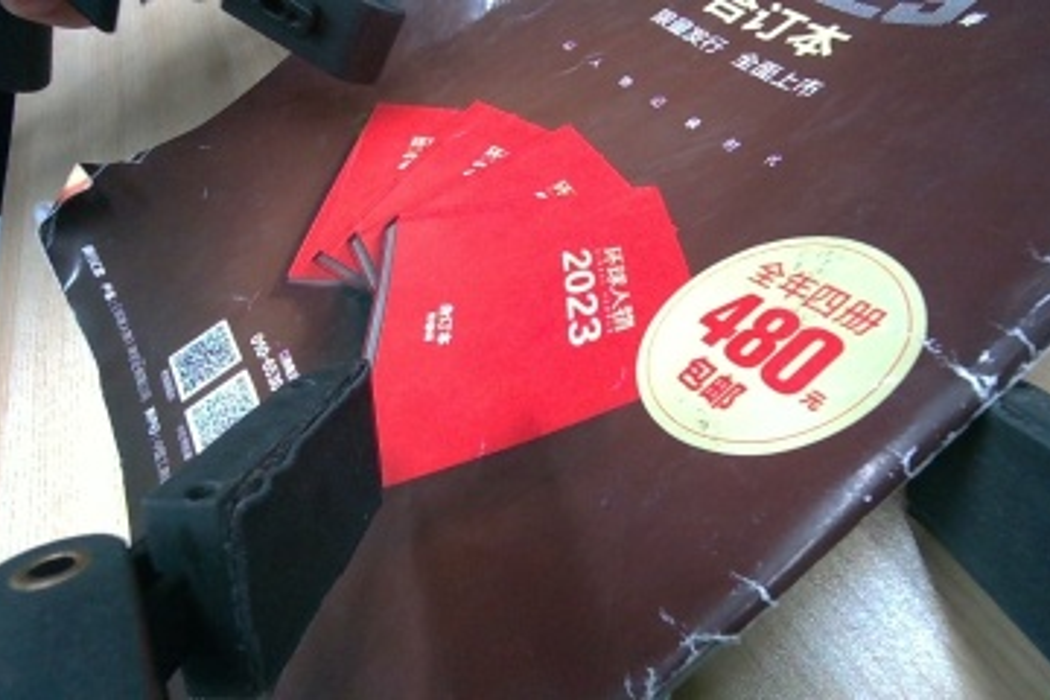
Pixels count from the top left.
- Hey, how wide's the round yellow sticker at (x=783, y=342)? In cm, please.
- Maybe 4 cm.
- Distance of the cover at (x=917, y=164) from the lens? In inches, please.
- Its depth is about 4 in.
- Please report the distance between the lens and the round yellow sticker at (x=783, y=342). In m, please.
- Roughly 0.09 m from the viewpoint.
